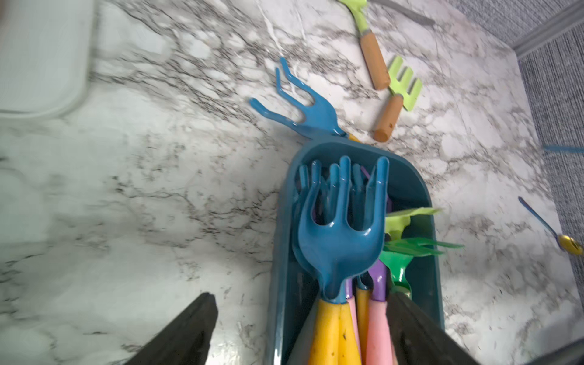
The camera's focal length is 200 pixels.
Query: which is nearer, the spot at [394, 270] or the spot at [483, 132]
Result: the spot at [394, 270]
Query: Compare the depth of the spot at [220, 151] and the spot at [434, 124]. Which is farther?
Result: the spot at [434, 124]
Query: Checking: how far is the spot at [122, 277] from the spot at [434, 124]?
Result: approx. 45.3cm
